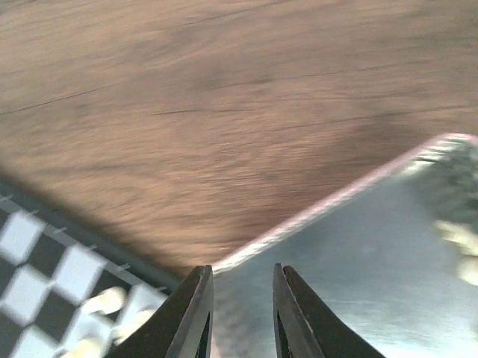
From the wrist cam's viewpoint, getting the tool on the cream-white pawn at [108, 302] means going down.
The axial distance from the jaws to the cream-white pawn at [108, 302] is 66 mm.
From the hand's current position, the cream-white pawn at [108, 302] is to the left.
